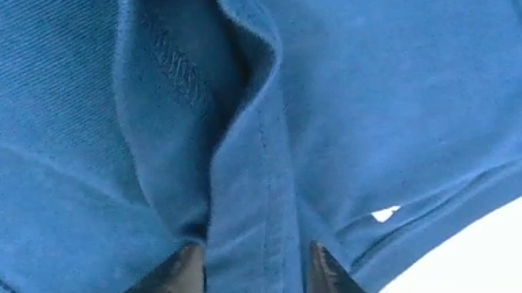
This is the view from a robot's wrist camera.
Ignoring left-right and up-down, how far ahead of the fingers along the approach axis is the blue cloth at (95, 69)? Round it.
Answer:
1 centimeter
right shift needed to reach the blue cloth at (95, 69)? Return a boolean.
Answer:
False
